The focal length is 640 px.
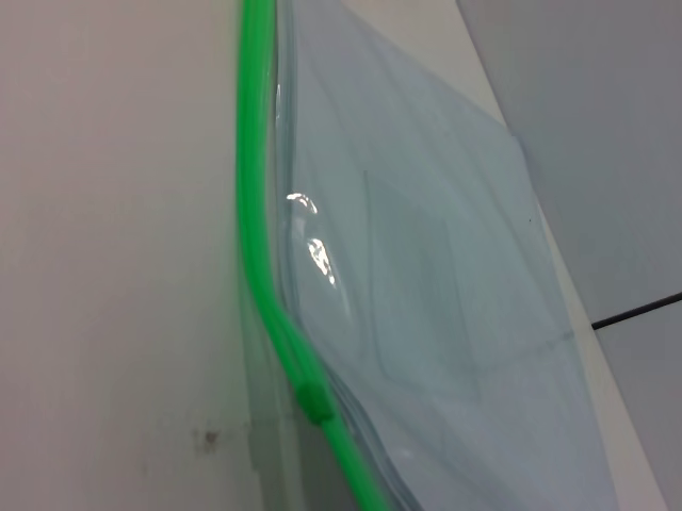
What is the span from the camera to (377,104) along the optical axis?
34.1 centimetres

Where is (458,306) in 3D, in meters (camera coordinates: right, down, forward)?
(0.055, 0.024, 0.321)

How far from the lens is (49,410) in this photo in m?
0.17

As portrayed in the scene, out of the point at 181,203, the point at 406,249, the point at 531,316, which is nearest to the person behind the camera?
the point at 181,203

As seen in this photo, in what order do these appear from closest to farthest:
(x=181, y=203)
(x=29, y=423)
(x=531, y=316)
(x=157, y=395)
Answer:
(x=29, y=423) < (x=157, y=395) < (x=181, y=203) < (x=531, y=316)

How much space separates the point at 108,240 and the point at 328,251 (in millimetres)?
96

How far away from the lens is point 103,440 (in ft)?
0.58

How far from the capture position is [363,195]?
0.989 feet

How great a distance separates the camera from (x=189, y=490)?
18.7 centimetres

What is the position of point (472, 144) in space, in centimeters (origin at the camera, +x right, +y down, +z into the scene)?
(7.7, -7.0, 40.3)

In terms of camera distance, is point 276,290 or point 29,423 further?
point 276,290

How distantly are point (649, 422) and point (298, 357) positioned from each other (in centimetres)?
26.2

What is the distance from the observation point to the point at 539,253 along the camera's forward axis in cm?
40.9

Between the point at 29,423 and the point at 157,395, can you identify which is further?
the point at 157,395

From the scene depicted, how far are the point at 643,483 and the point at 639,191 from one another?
17.3cm

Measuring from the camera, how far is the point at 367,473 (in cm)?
23.2

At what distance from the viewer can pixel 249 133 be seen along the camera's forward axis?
10.38 inches

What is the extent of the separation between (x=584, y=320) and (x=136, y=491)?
0.32m

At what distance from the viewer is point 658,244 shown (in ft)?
1.26

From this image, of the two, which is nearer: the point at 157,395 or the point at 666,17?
the point at 157,395

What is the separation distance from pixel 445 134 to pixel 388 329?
0.509ft

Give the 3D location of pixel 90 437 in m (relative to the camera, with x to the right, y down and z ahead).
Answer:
(-0.069, 0.048, 0.173)

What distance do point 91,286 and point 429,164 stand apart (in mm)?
214
